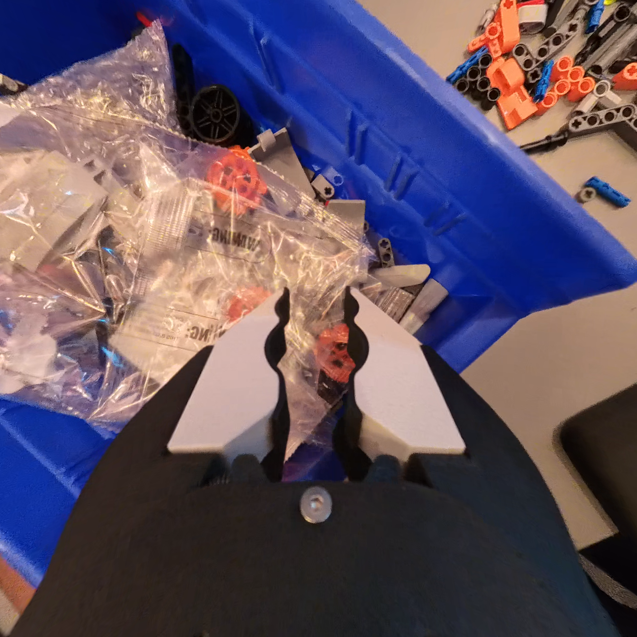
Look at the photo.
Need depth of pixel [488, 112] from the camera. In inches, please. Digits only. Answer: 6.1
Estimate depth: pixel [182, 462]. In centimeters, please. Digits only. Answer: 6.0
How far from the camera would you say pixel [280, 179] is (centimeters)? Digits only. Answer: 14.0
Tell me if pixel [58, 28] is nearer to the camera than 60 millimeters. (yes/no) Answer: No
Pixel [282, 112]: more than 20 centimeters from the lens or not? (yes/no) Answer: No
